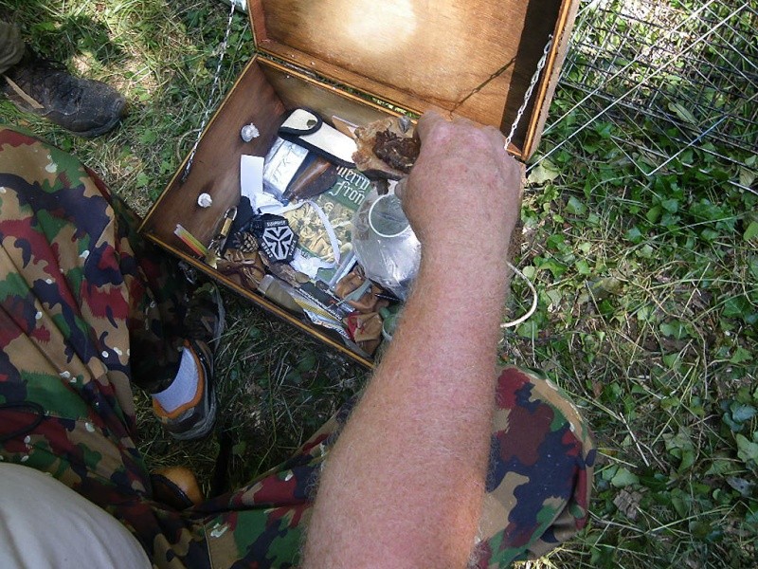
Guess how far the metal chain @ 529,91 is from the lens. (Unit: cm) 90.9
What distance separates the hiking boot @ 204,353 from the metal chain @ 529,91? (Unit: cm) 55.4
In this picture, how far from the camera is the hiking boot @ 204,353? (Unit: cm) 111.1
